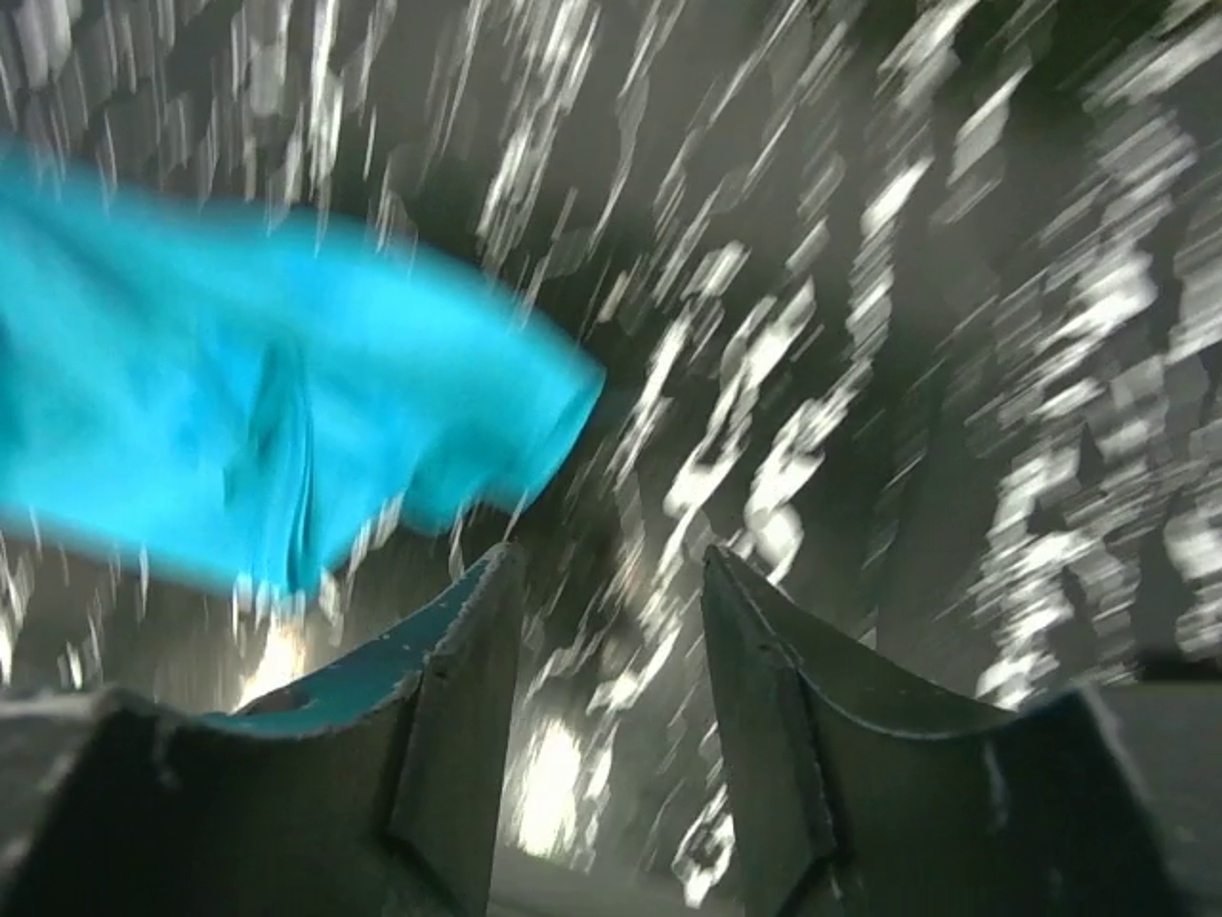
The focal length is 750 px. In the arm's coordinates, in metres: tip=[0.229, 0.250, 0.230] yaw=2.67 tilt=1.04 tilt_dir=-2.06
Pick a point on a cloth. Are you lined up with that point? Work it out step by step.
Cloth: pixel (226, 390)
Spot straight below the gripper: (603, 582)
Gap right in the image ≈ -0.169 m
Gap up in the image ≈ 0.085 m
Image right, in the arm's axes = (cos(yaw), sin(yaw)) = (cos(2.67), sin(2.67)) = (-0.891, 0.454)
Image up, in the arm's axes = (-sin(yaw), cos(yaw)) = (-0.454, -0.891)
Move = gap right × image right + gap up × image up = -0.169 × (-0.891, 0.454) + 0.085 × (-0.454, -0.891) = (0.112, -0.152) m
Target = tip + move = (0.229, 0.250) + (0.112, -0.152) = (0.341, 0.098) m
Distance to move = √(0.112² + (-0.152)²) = 0.189 m
Lined up (within 0.02 m)? 0.189 ≥ 0.02, so no
